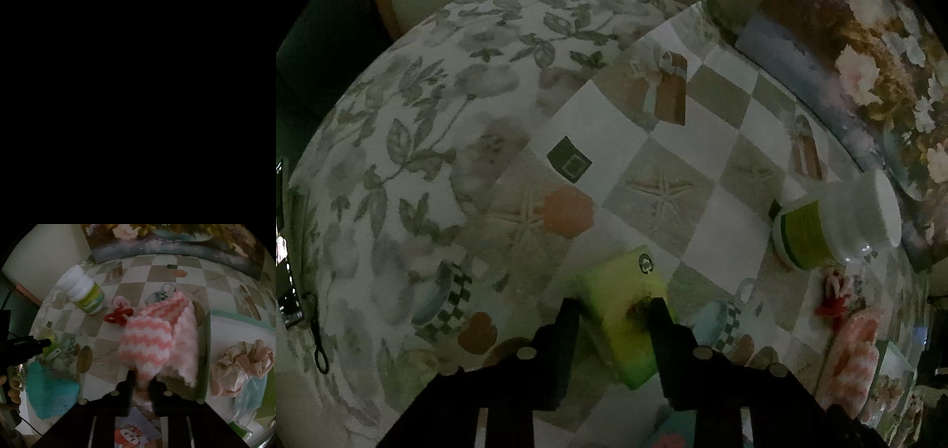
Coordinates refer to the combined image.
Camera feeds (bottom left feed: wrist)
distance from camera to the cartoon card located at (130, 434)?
about 10.4 cm
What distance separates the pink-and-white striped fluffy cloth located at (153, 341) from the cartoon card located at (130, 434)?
about 12.5 cm
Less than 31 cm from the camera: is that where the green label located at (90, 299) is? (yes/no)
yes
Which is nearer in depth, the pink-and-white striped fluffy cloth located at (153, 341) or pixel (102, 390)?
the pink-and-white striped fluffy cloth located at (153, 341)
